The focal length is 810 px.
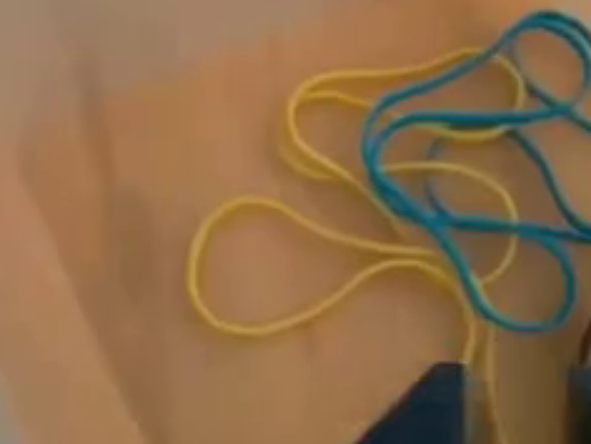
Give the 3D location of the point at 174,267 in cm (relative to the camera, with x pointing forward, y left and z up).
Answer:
(22.6, 3.1, -1.2)

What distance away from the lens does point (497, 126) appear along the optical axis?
0.236m

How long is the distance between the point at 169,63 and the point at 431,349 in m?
0.112

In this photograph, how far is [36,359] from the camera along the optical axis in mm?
218

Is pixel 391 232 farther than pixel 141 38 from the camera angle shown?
No

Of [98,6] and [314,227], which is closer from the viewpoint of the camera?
[314,227]

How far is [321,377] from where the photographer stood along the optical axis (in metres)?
0.213

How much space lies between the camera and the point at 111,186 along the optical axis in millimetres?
235

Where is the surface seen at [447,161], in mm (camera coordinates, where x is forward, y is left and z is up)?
(232, -43, 17)

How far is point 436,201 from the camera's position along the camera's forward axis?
0.226 metres

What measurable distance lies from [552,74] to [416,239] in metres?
0.070

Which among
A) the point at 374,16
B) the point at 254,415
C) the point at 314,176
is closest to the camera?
the point at 254,415

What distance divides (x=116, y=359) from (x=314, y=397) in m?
0.051

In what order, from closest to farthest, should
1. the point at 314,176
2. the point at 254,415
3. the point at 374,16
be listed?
the point at 254,415 < the point at 314,176 < the point at 374,16

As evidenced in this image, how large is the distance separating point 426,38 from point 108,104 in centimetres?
9.4

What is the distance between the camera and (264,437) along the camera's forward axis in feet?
0.682

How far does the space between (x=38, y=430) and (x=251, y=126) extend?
97mm

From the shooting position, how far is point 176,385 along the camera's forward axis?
21.4cm

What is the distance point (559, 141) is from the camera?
0.235 metres

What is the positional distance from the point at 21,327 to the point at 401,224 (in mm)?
101

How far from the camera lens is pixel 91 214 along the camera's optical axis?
0.232m

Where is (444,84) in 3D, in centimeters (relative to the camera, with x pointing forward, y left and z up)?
(24.2, -4.5, 4.1)

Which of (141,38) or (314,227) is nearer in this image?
(314,227)
